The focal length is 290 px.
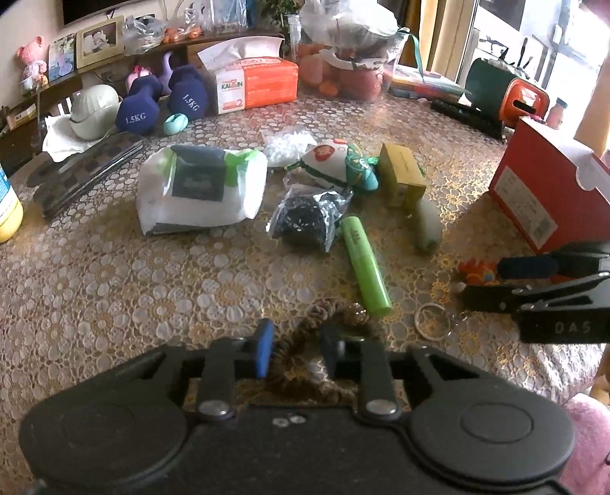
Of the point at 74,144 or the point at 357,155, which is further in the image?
the point at 74,144

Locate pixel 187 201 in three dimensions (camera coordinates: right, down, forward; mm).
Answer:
(-86, -45, 203)

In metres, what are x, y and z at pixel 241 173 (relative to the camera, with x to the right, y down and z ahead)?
(-0.041, -0.062, 0.193)

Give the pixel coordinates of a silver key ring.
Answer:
[433,323]

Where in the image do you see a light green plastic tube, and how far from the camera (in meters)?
(365, 265), 0.191 meters

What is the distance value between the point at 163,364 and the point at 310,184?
0.206m

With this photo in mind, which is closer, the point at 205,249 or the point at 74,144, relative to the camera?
the point at 205,249

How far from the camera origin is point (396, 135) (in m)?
0.363

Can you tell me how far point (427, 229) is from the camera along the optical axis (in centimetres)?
21.1

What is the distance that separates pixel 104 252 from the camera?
0.202m

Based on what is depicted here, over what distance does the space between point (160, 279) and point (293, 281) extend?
9.8 centimetres

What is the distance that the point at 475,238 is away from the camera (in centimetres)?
24.0

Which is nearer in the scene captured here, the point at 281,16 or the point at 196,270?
the point at 196,270

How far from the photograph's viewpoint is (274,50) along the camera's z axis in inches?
14.09

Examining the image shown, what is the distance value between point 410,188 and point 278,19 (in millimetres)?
1703

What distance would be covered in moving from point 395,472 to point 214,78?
1.400ft

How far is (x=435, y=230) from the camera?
0.212m

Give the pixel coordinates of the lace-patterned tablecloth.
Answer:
(114,274)

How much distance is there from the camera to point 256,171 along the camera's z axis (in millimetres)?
202

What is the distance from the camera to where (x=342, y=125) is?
14.48 inches

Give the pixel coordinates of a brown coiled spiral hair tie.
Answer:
(305, 343)
